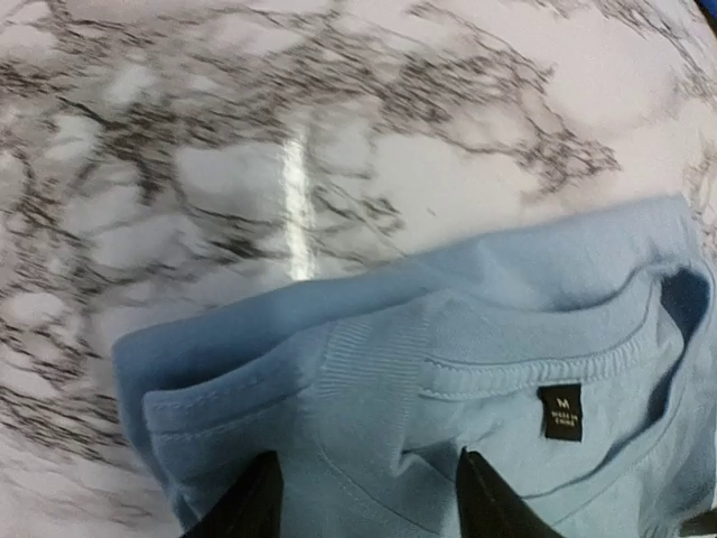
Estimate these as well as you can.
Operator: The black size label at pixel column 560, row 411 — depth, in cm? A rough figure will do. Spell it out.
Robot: Twelve centimetres
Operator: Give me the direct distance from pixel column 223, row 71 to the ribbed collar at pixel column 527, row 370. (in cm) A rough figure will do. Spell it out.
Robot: Thirteen centimetres
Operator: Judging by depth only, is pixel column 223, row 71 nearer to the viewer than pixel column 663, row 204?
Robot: Yes
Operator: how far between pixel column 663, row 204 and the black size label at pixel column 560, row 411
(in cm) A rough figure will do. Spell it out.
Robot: Thirteen centimetres
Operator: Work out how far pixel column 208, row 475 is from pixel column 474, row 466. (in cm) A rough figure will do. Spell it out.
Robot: Seven centimetres
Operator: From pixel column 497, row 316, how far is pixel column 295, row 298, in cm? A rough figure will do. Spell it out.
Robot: Six centimetres
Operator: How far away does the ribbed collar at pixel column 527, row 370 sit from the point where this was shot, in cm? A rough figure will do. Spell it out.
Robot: Eleven centimetres
